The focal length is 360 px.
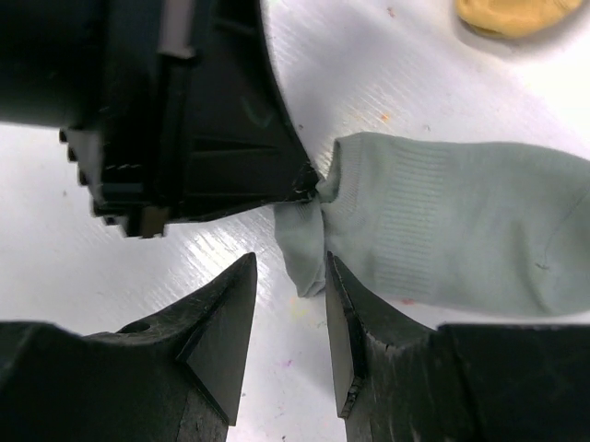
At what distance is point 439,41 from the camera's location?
0.597 ft

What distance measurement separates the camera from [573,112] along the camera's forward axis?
0.560 ft

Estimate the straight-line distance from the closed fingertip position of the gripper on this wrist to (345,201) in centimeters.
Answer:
4.7

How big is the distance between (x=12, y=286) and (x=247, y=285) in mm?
174

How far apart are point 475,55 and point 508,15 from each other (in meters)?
0.022

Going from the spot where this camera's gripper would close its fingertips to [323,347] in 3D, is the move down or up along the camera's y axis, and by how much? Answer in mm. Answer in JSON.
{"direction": "down", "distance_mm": 47}

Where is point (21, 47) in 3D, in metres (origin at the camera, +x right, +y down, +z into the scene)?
(-0.058, -0.035, 0.074)

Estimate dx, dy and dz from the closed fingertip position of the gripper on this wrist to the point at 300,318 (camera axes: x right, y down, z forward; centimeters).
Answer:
(0.4, 3.2, 3.7)

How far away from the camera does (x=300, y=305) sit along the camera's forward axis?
0.186m

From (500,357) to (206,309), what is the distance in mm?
70

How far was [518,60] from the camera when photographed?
176 mm

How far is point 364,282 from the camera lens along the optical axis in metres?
0.177

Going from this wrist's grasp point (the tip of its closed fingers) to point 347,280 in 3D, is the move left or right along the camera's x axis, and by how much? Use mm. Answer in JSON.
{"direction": "right", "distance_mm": 19}

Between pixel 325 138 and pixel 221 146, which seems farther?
pixel 325 138

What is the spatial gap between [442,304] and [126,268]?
0.169m

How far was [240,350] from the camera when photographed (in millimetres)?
117

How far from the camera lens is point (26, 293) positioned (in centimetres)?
21.1

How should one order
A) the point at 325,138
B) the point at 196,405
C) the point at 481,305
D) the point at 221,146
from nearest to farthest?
the point at 196,405
the point at 221,146
the point at 481,305
the point at 325,138

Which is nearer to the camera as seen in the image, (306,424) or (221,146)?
(221,146)

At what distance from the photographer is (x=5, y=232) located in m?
0.216

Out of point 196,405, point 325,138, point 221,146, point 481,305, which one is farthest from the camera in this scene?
point 325,138

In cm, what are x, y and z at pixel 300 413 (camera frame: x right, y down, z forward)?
(-0.1, 9.9, 18.3)

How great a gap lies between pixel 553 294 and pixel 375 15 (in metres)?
0.161

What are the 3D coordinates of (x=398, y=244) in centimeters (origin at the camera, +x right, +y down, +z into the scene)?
(4.6, 1.2, 17.3)

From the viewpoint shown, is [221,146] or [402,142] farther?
[402,142]

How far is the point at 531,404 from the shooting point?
1.17 inches

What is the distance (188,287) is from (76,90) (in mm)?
130
